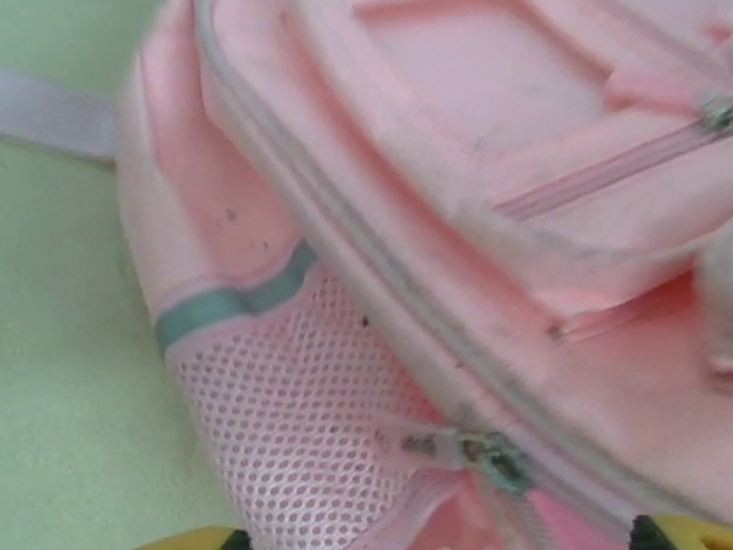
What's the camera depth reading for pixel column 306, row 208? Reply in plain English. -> The camera is separated from pixel column 306, row 208 by 18.7 centimetres.
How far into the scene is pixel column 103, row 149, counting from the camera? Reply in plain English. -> The estimated depth of pixel column 103, row 149 from the camera is 25.5 centimetres.
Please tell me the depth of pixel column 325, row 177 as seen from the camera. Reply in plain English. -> The camera's distance to pixel column 325, row 177 comes out to 18.8 centimetres.
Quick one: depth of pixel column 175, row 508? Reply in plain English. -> The depth of pixel column 175, row 508 is 22.5 centimetres.
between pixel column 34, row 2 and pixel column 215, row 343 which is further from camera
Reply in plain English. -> From the camera's viewpoint, the farther of pixel column 34, row 2 and pixel column 215, row 343 is pixel column 34, row 2.
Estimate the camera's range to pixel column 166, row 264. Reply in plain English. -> The camera is separated from pixel column 166, row 264 by 18.9 centimetres.
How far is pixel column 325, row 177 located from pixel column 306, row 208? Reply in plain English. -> The real-world distance between pixel column 325, row 177 and pixel column 306, row 208 is approximately 1.0 centimetres.
